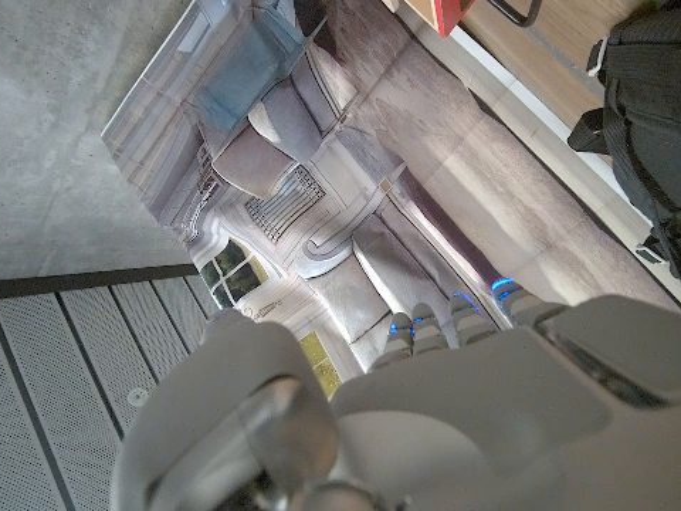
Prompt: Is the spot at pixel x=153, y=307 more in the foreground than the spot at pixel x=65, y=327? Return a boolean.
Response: false

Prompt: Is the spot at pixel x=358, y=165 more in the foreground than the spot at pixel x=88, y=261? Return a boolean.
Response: true

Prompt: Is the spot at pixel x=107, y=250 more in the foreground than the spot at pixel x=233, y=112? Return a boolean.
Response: false

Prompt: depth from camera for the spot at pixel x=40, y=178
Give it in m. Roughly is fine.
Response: 1.0 m

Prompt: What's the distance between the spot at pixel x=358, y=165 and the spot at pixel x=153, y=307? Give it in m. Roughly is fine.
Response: 1.4 m

